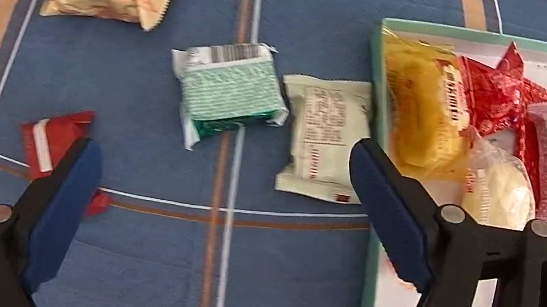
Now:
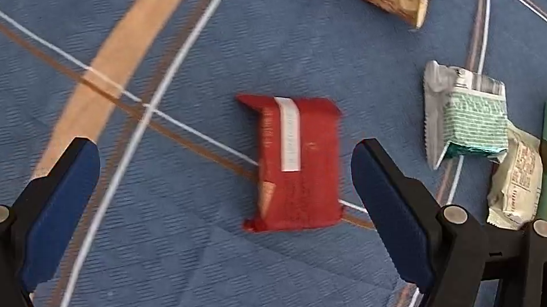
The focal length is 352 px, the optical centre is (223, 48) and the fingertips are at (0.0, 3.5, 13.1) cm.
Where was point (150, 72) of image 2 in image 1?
out of view
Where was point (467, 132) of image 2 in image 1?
[210, 105]
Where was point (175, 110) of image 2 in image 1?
out of view
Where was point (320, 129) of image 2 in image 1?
[59, 136]
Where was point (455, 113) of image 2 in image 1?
[190, 92]
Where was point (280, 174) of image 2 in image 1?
[40, 174]
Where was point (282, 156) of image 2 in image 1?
[39, 161]
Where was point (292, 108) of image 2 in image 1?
[41, 125]
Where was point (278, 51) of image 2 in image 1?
[51, 85]
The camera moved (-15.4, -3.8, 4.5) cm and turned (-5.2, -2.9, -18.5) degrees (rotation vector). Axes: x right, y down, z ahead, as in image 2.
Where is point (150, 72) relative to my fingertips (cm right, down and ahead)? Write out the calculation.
In image 1: out of view, so can't triangulate
Depth by eye ≈ 20.0 cm
Right of the camera = (x - centre x) * depth / focal length = (150 - 223) * 20.0 / 352 = -4.1 cm
Down from the camera = (y - centre y) * depth / focal length = (72 - 48) * 20.0 / 352 = 1.4 cm
From the fingertips = (right, down, depth) - fingertips = (-4.1, 1.4, 20.0) - (0.0, 3.5, 13.1) = (-4.1, -2.1, 6.9) cm
Between the fingers? no
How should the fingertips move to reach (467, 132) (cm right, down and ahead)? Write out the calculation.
In image 1: (210, 105)
Lens distortion: too large to triangulate
Depth by eye ≈ 17.2 cm
Right of the camera ≈ 14.9 cm
Down from the camera ≈ 5.1 cm
From the fingertips = (right, down, depth) - fingertips = (14.9, 5.1, 17.2) - (0.0, 3.5, 13.1) = (14.9, 1.6, 4.1) cm
Between the fingers? no
